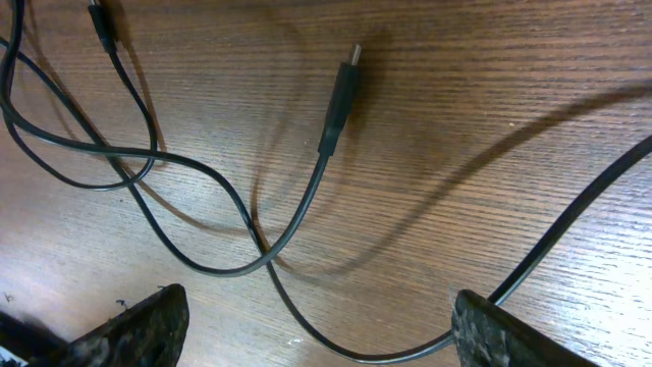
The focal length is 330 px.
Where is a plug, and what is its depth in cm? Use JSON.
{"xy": [340, 106], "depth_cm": 12.0}
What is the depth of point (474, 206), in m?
0.123
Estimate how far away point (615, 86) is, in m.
0.093
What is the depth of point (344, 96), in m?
0.118
